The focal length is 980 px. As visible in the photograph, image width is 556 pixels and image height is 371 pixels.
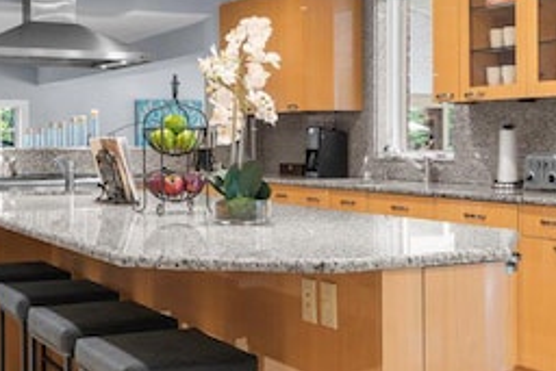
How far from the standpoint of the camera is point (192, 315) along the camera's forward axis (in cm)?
327

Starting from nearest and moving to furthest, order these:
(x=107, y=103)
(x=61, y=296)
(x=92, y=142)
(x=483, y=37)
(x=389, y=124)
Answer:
(x=61, y=296), (x=92, y=142), (x=483, y=37), (x=389, y=124), (x=107, y=103)

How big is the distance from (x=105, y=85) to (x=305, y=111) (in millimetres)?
7419

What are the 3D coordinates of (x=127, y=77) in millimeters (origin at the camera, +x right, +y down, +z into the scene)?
(-2132, -1541, 13903)

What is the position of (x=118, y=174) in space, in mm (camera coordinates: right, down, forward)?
(-664, -47, 4106)

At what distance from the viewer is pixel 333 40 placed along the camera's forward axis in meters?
6.73

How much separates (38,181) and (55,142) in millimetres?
5868

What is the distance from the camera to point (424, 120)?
650 centimetres

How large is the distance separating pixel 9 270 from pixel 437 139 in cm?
303

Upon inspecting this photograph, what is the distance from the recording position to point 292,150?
25.5ft

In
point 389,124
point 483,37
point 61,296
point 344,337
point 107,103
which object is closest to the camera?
point 344,337

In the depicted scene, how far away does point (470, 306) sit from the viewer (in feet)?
7.98

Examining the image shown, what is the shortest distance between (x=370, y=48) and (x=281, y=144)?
141 cm

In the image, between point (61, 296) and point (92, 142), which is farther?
point (92, 142)

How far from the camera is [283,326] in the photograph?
8.83ft

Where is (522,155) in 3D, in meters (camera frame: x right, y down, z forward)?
(1.35, -0.17, 5.41)

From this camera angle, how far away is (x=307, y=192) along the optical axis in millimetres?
6275

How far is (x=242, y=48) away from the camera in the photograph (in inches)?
125

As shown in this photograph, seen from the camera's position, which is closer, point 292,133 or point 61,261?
point 61,261

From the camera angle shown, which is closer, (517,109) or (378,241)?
(378,241)

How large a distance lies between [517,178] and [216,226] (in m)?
2.64

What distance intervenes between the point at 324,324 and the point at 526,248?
2.14 metres

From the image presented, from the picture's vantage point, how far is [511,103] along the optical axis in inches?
216
